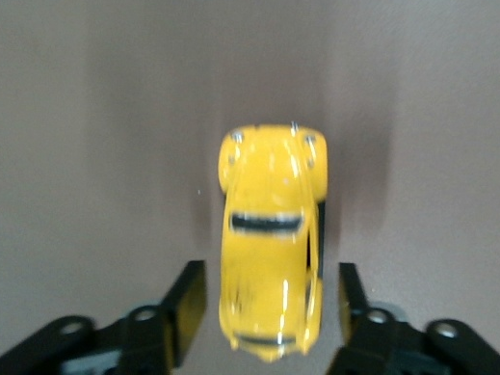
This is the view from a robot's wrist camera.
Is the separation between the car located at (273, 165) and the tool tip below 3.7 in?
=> yes
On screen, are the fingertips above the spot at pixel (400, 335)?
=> yes
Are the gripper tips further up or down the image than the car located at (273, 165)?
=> down
